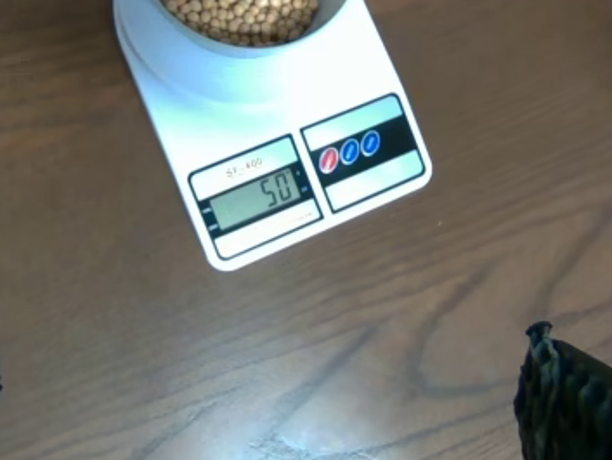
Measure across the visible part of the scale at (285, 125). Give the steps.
Actual span ~ 15.0 cm
Opposite edges: (140, 89), (362, 0)
Span in pixels = sqrt((362 - 140)**2 + (89 - 0)**2) = 239 px
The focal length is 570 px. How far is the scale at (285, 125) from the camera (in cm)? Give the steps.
Depth = focal length * actual span / span in pixels = 570 * 15.0 / 239 = 35.8 cm
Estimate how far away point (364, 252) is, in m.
0.36
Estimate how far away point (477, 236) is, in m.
0.37
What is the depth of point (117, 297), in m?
0.33
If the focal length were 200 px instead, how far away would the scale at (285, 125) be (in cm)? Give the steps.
Depth = focal length * actual span / span in pixels = 200 * 15.0 / 239 = 12.6 cm
